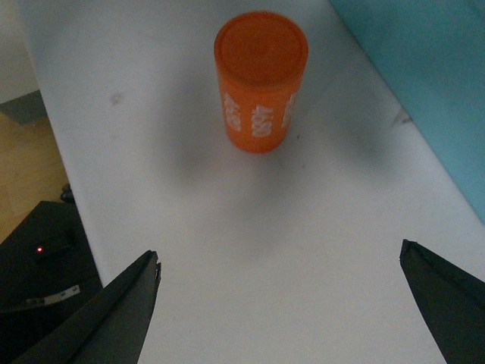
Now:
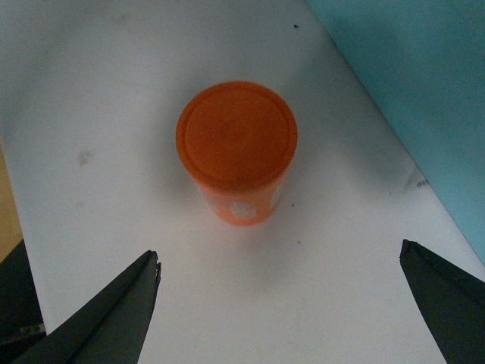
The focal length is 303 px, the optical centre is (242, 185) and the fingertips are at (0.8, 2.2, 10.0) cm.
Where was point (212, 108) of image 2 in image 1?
[242, 30]
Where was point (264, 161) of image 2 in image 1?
[283, 67]
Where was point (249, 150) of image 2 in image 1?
[271, 59]
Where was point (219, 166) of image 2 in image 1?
[248, 70]
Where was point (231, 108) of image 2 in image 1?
[257, 30]
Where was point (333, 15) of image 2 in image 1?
out of view
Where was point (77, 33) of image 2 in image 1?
out of view
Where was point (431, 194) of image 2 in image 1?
[414, 129]
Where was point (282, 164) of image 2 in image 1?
[296, 70]
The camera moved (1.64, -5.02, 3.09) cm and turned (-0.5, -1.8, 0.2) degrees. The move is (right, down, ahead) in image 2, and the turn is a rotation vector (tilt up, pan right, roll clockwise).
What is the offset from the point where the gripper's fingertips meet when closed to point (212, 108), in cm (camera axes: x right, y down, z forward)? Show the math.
Match in image 1: (242, 30)
Lens distortion: small
Without the rotation = (242, 30) rotated by (0.5, 1.8, -0.2) degrees = (251, 27)
Disparity in y = 27 - 108 = -81 px
Pixels from centre = 27 - 185 = -158 px
Depth = (focal length * move down - pixels from centre * move ahead) / disparity = (303 * (-5.02) - (-158) * 3.09) / (-81) = (-1521.06 - (-488.22)) / (-81) = -1032.84 / (-81) = 12.8 cm
Right of the camera = (x - centre x) * depth / focal length = (212 - 242) * 12.8 / 303 = -1.3 cm
Down from the camera = (y - centre y) * depth / focal length = (108 - 185) * 12.8 / 303 = -3.3 cm
From the fingertips = (right, down, depth) - fingertips = (-1.3, -3.3, 12.8) - (0.8, 2.2, 10.0) = (-2.1, -5.5, 2.8) cm
If I closed now, would that point be between the fingertips? no
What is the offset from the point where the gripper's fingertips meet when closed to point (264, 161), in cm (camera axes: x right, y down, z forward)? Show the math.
Match in image 1: (283, 67)
Lens distortion: small
Without the rotation = (283, 67) rotated by (0.5, 1.8, -0.2) degrees = (292, 63)
Disparity in y = 63 - 161 = -98 px
Pixels from centre = 63 - 185 = -122 px
Depth = (focal length * move down - pixels from centre * move ahead) / disparity = (303 * (-5.02) - (-122) * 3.09) / (-98) = (-1521.06 - (-376.98)) / (-98) = -1144.08 / (-98) = 11.7 cm
Right of the camera = (x - centre x) * depth / focal length = (264 - 242) * 11.7 / 303 = 0.8 cm
Down from the camera = (y - centre y) * depth / focal length = (161 - 185) * 11.7 / 303 = -0.9 cm
From the fingertips = (right, down, depth) - fingertips = (0.8, -0.9, 11.7) - (0.8, 2.2, 10.0) = (0.0, -3.1, 1.7) cm
If I closed now, would that point be between the fingertips? no
